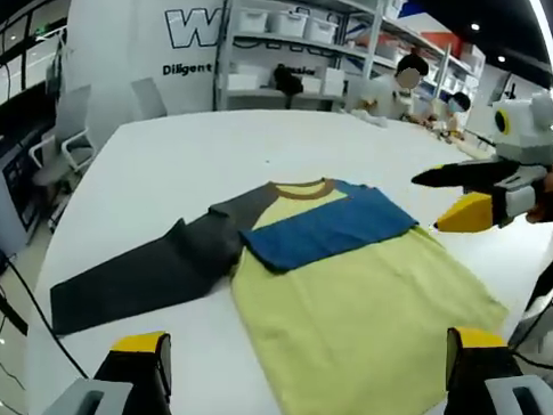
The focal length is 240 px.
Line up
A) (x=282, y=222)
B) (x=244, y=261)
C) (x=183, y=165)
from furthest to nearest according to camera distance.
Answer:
(x=183, y=165), (x=282, y=222), (x=244, y=261)

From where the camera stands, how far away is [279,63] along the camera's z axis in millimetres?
2498

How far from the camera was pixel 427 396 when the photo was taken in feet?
0.503

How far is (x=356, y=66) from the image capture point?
2798mm

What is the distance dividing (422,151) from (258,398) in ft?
3.439

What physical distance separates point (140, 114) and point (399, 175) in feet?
5.433

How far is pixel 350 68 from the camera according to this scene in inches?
110.11

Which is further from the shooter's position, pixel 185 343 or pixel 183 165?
pixel 183 165

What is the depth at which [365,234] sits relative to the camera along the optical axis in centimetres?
36.9

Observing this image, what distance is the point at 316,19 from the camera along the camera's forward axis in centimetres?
180.8

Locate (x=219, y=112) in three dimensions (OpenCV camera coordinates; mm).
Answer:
(-260, -421, 998)

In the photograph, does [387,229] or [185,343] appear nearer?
[185,343]

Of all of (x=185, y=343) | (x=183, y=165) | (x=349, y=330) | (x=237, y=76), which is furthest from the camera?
(x=237, y=76)

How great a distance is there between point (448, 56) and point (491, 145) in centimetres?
214.7

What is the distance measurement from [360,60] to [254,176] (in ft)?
10.483

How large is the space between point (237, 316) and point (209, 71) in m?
2.659

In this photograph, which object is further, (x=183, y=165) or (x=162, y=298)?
(x=183, y=165)

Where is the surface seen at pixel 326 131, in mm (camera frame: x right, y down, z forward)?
(181, -286, 864)

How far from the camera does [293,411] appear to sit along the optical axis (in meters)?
0.156

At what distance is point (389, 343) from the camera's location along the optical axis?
213 mm

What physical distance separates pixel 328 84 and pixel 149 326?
8.667 feet

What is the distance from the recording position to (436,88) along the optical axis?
8.789ft

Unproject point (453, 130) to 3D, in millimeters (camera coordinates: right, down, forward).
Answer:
(1339, -636, 1444)
